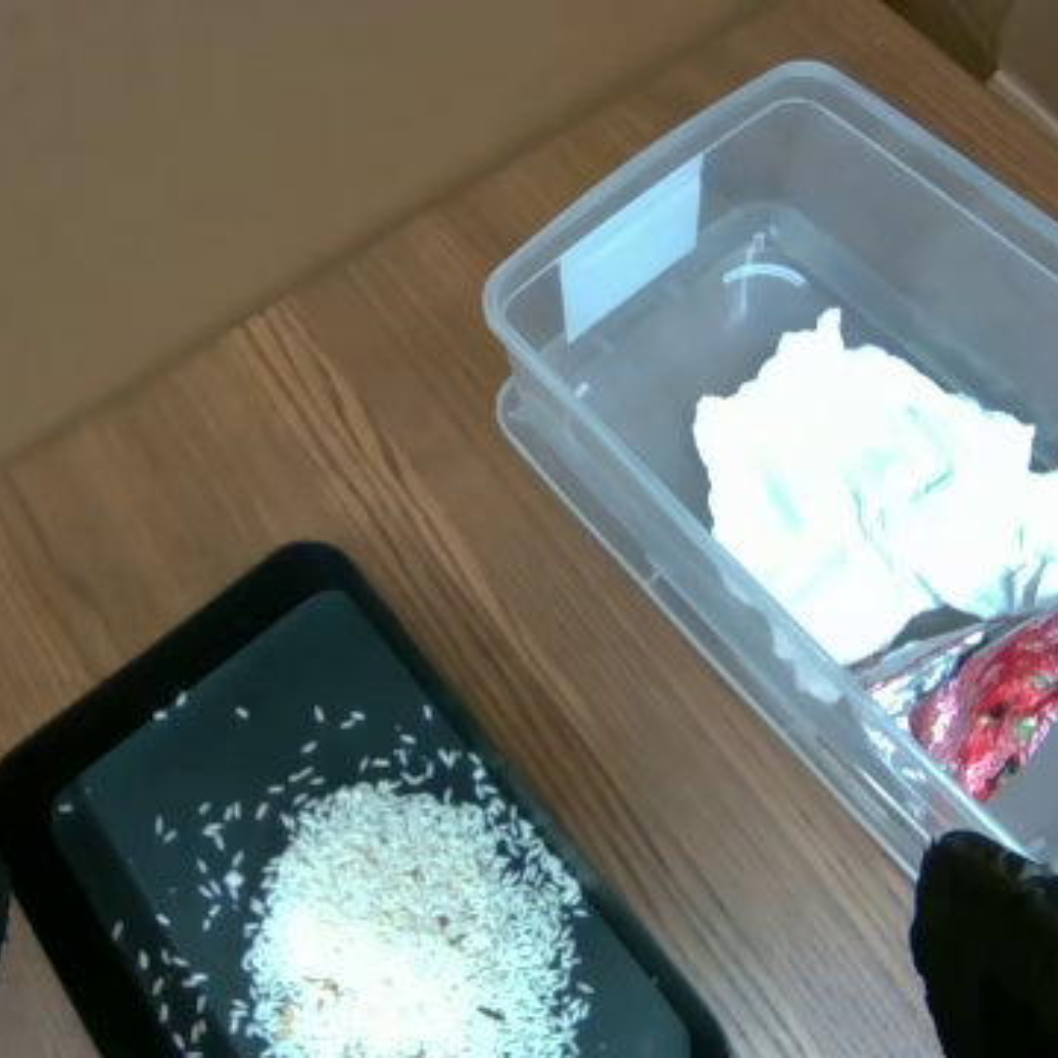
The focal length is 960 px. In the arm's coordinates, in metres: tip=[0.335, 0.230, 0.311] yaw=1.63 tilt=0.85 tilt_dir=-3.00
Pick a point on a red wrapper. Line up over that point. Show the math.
Red wrapper: at (985, 715)
Spot straight below the gripper: (526, 909)
Gap right in the picture ≈ 0.178 m
Gap up in the picture ≈ 0.071 m
Picture right, in the arm's axes = (cos(yaw), sin(yaw)) = (cos(1.63), sin(1.63)) = (-0.059, 0.998)
Picture up, in the arm's axes = (-sin(yaw), cos(yaw)) = (-0.998, -0.059)
Move = gap right × picture right + gap up × picture up = 0.178 × (-0.059, 0.998) + 0.071 × (-0.998, -0.059) = (-0.081, 0.173) m
Target = tip + move = (0.335, 0.230) + (-0.081, 0.173) = (0.254, 0.403) m
Length of the move = √((-0.081)² + 0.173²) = 0.191 m
Lined up before the move (within 0.02 m)? 0.191 ≥ 0.02, so no
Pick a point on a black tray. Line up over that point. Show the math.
Black tray: at (295, 648)
Spot straight below the gripper: (526, 909)
Gap right in the picture ≈ -0.104 m
Gap up in the picture ≈ 0.109 m
Picture right, in the arm's axes = (cos(yaw), sin(yaw)) = (cos(1.63), sin(1.63)) = (-0.059, 0.998)
Picture up, in the arm's axes = (-sin(yaw), cos(yaw)) = (-0.998, -0.059)
Move = gap right × picture right + gap up × picture up = -0.104 × (-0.059, 0.998) + 0.109 × (-0.998, -0.059) = (-0.103, -0.110) m
Target = tip + move = (0.335, 0.230) + (-0.103, -0.110) = (0.232, 0.120) m
Length of the move = √((-0.103)² + (-0.110)²) = 0.151 m
Lined up before the move (within 0.02 m)? 0.151 ≥ 0.02, so no
